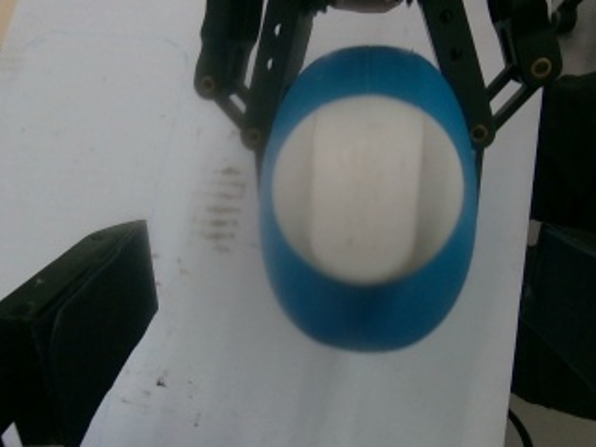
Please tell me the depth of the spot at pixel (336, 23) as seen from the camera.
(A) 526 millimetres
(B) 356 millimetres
B
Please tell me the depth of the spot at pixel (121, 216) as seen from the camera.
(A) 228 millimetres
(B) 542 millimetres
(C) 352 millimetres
C
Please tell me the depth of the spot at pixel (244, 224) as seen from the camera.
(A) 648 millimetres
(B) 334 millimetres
B
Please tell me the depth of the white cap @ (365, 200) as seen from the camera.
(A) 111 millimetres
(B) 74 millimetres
B
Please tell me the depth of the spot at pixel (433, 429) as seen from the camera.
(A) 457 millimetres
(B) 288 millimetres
B
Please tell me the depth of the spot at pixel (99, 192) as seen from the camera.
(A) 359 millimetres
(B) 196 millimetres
A
